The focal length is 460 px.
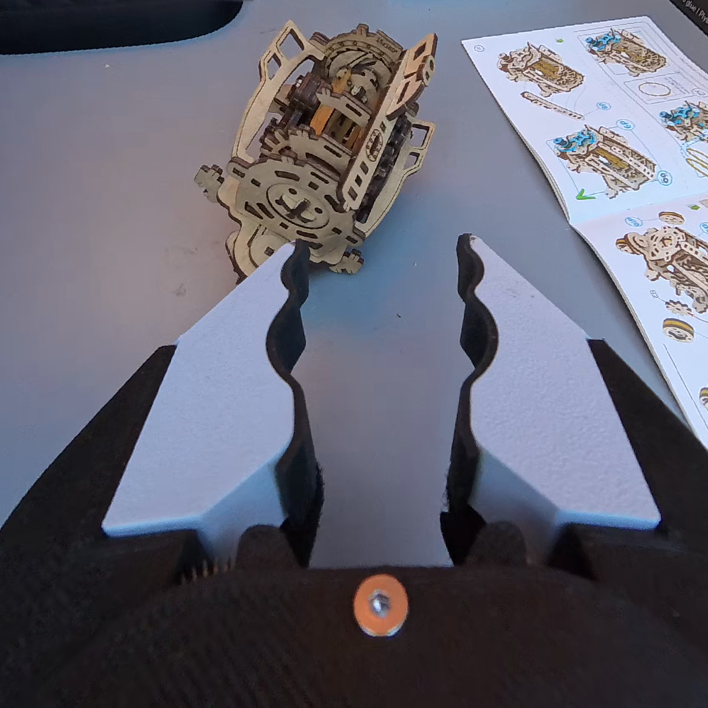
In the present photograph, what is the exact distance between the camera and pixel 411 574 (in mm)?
57

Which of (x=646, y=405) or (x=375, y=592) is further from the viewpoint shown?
(x=646, y=405)

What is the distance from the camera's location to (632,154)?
0.734 ft

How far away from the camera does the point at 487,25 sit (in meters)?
0.275

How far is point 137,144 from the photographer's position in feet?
0.790

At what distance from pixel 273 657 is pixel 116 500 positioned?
1.29 inches

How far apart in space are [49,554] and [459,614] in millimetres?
51

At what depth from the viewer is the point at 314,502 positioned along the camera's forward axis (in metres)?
0.177

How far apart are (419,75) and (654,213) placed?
5.69 inches

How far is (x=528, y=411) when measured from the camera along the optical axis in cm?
7.8

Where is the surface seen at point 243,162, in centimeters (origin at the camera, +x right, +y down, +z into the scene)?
(-3.7, -6.7, 15.3)

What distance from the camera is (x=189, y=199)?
0.746 feet

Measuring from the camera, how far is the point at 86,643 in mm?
59

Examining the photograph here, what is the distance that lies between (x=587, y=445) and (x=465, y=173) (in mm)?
194

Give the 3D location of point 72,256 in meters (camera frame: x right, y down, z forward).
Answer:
(-0.126, -0.047, 0.217)

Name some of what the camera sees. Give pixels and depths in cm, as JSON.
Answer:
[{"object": "grey table", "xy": [15, 208], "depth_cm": 22.7}, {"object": "open instruction booklet", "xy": [674, 244], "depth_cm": 20.5}, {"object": "wooden model", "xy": [321, 148], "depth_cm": 14.9}]
